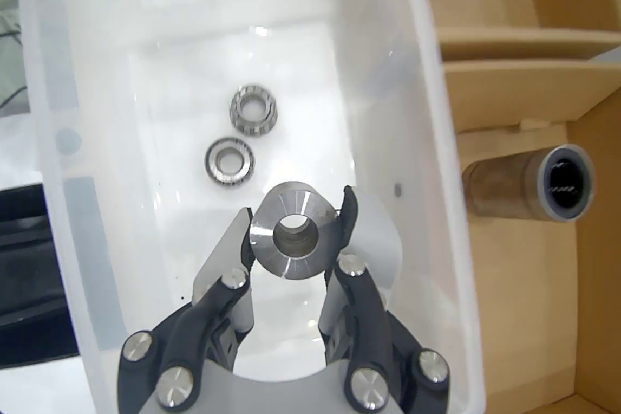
Not the length, the width: how wide is the outer bearing located at (228, 145)? Close to 37 millimeters.
I want to know how far the outer bearing located at (228, 145) is from the camera. Around 197 millimeters.
